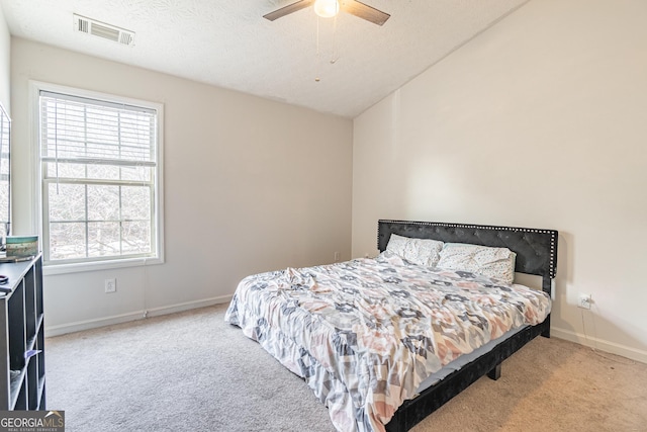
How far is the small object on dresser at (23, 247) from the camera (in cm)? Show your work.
Endpoints: (5, 246), (38, 246)
Real size ≈ 16.4 cm
Size in pixels = 38 − 5 = 33 px
Focal length ≈ 290 px
Depth = focal length × real size ÷ size in pixels = 290 × 16.4 ÷ 33 = 144.1 cm
